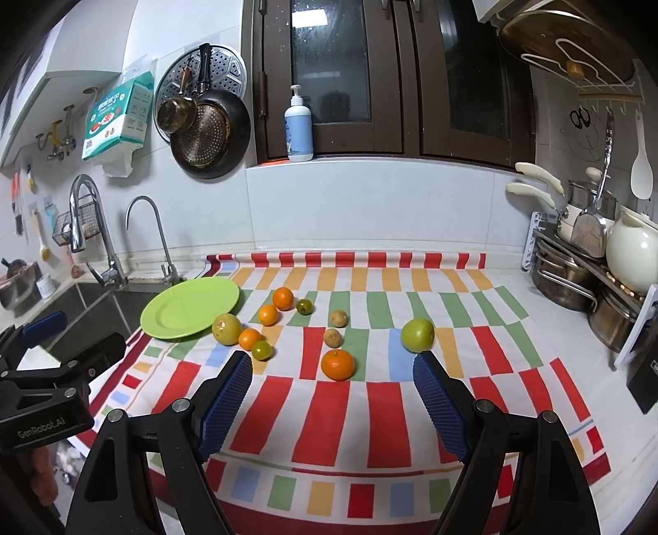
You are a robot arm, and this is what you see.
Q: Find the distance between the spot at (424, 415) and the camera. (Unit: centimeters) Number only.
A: 24.8
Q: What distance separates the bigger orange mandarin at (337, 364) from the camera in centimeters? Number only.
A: 29.7
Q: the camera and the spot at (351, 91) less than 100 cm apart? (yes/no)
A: Yes
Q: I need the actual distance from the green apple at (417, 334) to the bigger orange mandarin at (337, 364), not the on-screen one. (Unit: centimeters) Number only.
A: 11.5
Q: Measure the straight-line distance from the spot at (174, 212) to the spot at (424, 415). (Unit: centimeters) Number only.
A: 73.6
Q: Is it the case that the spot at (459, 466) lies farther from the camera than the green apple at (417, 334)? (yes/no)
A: No
